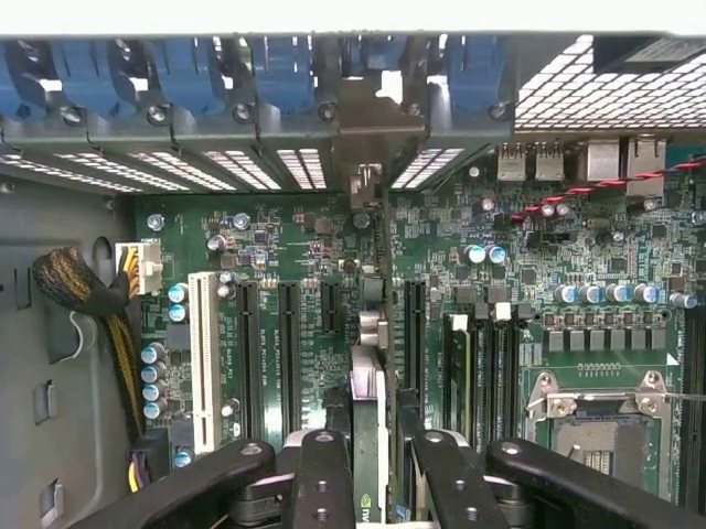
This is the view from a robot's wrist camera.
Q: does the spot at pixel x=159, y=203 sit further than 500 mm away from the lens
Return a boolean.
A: False
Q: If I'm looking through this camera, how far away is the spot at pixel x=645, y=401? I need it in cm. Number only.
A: 21.5
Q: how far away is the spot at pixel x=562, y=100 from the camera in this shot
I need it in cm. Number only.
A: 14.0
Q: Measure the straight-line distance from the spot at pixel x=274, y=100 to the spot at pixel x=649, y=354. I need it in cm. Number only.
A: 22.4
